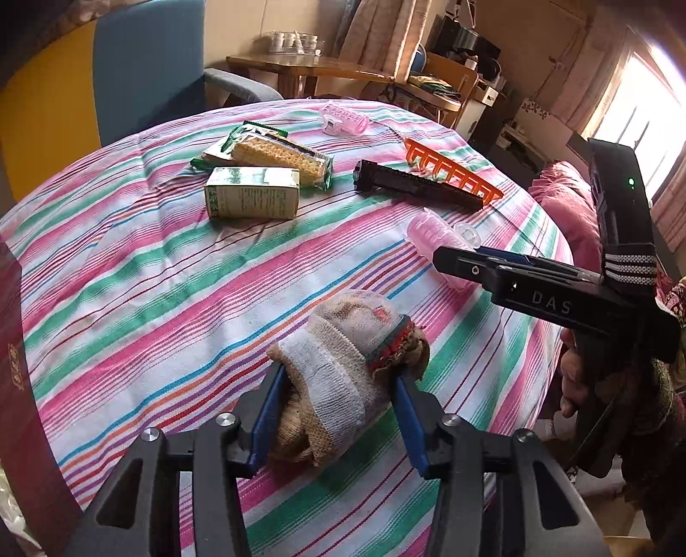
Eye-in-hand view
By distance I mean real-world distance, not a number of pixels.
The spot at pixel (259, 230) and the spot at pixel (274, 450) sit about 0.15 metres from each other.
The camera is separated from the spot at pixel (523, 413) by 0.14 metres.
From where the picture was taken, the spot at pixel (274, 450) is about 0.09 metres away.
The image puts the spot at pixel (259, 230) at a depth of 0.18 metres.
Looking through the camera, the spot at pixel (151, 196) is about 0.18 metres away.
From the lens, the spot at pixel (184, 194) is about 0.19 metres away.
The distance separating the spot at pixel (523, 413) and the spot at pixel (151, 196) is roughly 0.35 metres.
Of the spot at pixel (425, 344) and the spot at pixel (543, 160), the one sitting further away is the spot at pixel (543, 160).
